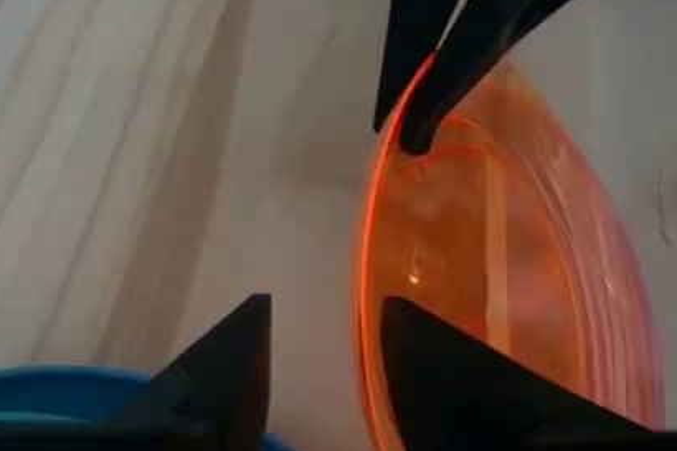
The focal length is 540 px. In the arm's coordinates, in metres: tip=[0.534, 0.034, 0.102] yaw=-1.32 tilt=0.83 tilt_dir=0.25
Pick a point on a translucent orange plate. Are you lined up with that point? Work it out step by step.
Translucent orange plate: at (459, 217)
Going straight down, the gripper lands at: (315, 407)
Error right in the picture ≈ 0.040 m
Error up in the picture ≈ 0.041 m
Picture right, in the arm's axes = (cos(yaw), sin(yaw)) = (cos(-1.32), sin(-1.32)) = (0.248, -0.969)
Picture up, in the arm's axes = (-sin(yaw), cos(yaw)) = (0.969, 0.248)
Move = error right · picture right + error up · picture up = 0.040 · (0.248, -0.969) + 0.041 · (0.969, 0.248) = (0.050, -0.029) m
Goal = tip + move = (0.534, 0.034) + (0.050, -0.029) = (0.584, 0.005) m
Distance to move = √(0.050² + (-0.029)²) = 0.058 m
Lined up (within 0.02 m)? 0.058 ≥ 0.02, so no
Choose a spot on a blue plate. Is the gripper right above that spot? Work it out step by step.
Blue plate: at (30, 392)
Going straight down, the gripper lands at: (315, 407)
Error right in the picture ≈ -0.096 m
Error up in the picture ≈ 0.001 m
Picture right, in the arm's axes = (cos(yaw), sin(yaw)) = (cos(-1.32), sin(-1.32)) = (0.248, -0.969)
Picture up, in the arm's axes = (-sin(yaw), cos(yaw)) = (0.969, 0.248)
Move = error right · picture right + error up · picture up = -0.096 · (0.248, -0.969) + 0.001 · (0.969, 0.248) = (-0.023, 0.093) m
Goal = tip + move = (0.534, 0.034) + (-0.023, 0.093) = (0.511, 0.127) m
Distance to move = √((-0.023)² + 0.093²) = 0.096 m
Lined up (within 0.02 m)? 0.096 ≥ 0.02, so no
